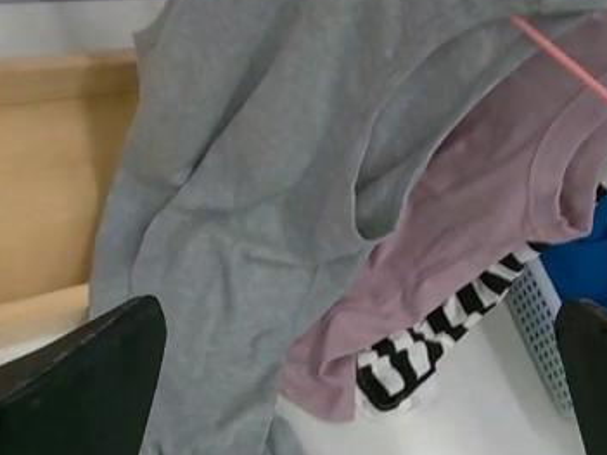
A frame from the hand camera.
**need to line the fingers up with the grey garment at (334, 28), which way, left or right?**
Looks like left.

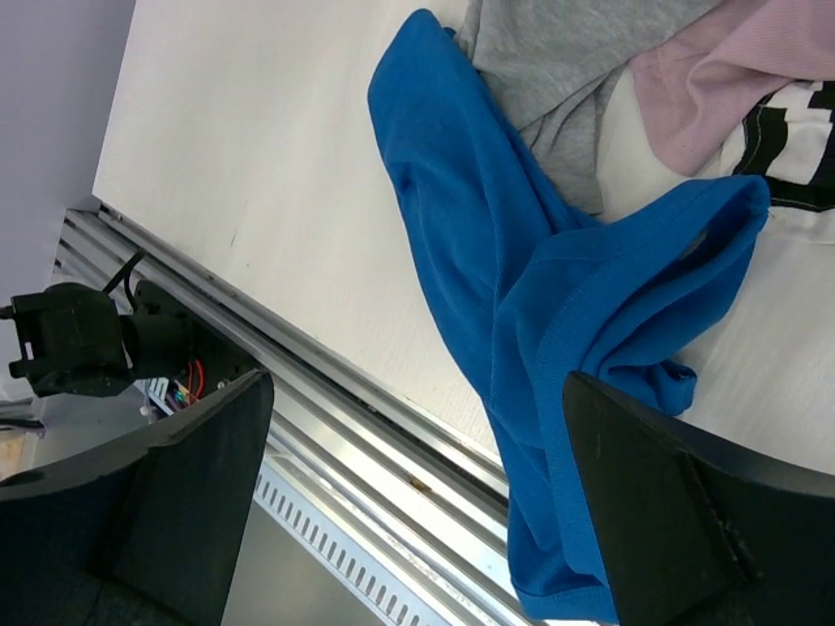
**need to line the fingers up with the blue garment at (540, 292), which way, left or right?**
Looks like right.

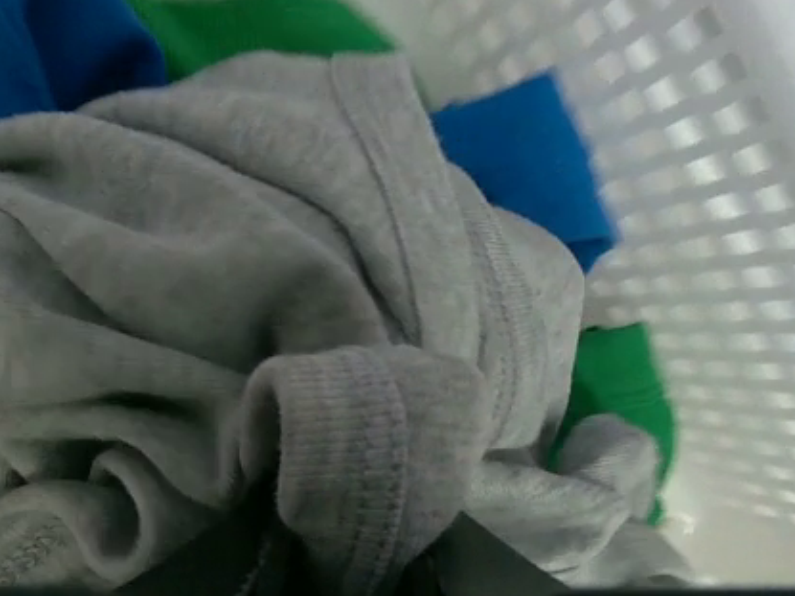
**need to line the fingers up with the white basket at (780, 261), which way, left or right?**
Looks like right.

